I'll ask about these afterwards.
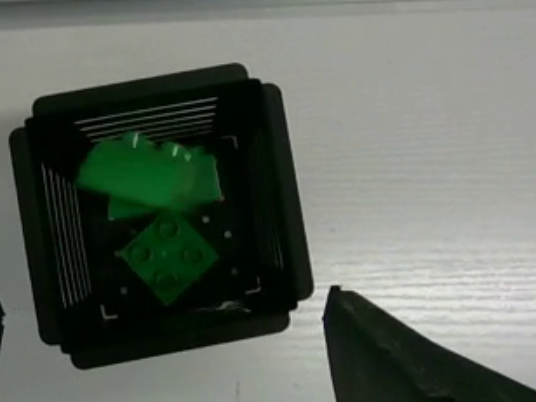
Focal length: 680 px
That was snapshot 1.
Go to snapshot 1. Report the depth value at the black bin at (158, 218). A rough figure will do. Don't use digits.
twenty-nine centimetres
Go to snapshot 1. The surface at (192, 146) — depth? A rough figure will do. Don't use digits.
twenty-eight centimetres
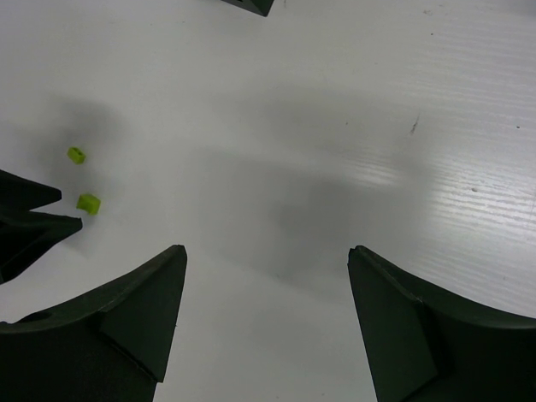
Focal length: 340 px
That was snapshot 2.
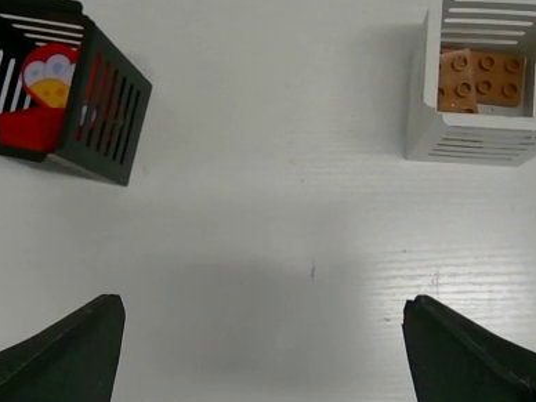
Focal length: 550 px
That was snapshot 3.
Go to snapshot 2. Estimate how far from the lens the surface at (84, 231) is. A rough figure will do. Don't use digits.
thirty-five centimetres
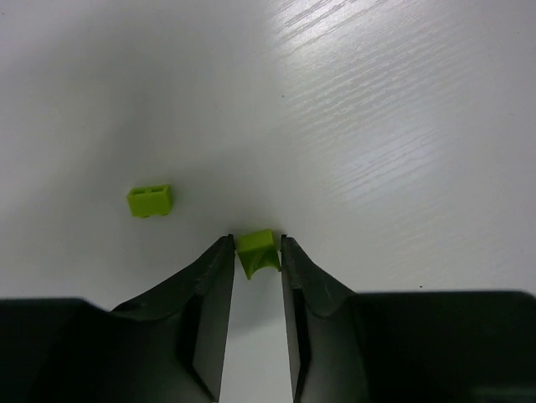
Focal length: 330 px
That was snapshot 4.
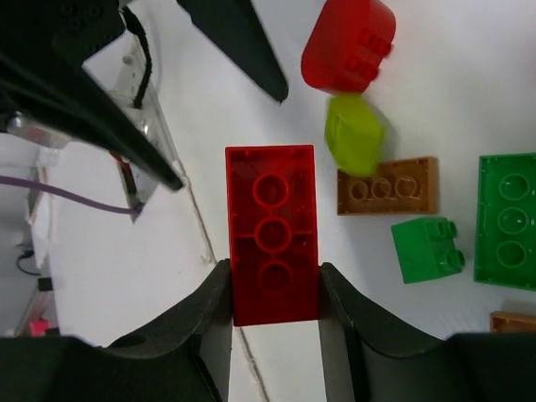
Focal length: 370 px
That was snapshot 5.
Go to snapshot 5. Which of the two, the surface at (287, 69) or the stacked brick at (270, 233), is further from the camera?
the surface at (287, 69)
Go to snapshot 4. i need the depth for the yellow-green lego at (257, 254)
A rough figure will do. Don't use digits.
fourteen centimetres
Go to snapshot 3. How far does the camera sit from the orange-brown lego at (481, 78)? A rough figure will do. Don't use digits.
thirty-five centimetres
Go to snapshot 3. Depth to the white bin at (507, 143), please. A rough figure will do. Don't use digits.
twenty-nine centimetres
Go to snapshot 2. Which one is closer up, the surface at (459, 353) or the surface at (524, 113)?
the surface at (459, 353)
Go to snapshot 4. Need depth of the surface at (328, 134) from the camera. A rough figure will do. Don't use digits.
thirteen centimetres
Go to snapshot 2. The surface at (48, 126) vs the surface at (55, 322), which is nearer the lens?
the surface at (55, 322)
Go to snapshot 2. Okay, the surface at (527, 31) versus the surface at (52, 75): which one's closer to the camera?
the surface at (527, 31)
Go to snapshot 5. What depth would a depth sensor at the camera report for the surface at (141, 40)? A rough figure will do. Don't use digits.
forty-six centimetres
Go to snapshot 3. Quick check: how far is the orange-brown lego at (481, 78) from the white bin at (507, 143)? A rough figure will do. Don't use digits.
eight centimetres
